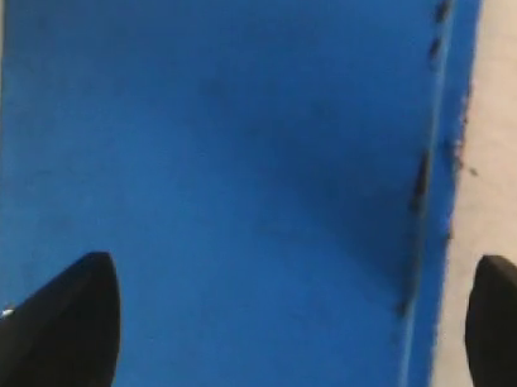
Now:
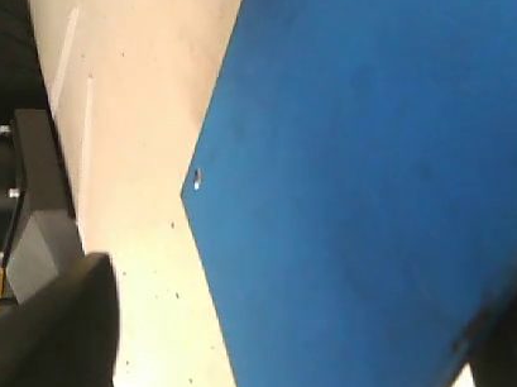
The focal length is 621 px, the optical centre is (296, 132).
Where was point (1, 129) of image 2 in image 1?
out of view
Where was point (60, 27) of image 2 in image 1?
out of view
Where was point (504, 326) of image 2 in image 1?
on the gripper
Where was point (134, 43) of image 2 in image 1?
out of view
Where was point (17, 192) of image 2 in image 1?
out of view
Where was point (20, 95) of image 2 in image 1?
out of view
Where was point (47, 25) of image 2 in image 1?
out of view
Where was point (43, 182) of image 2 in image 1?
out of view
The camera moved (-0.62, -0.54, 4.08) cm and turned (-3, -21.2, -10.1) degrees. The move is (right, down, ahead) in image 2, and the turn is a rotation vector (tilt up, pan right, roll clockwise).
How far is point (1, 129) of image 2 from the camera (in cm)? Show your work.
In image 1: out of view, so can't triangulate
Depth by eye ≈ 50.6 cm
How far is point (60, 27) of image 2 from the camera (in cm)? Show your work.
In image 1: out of view, so can't triangulate
Depth by eye ≈ 52.1 cm
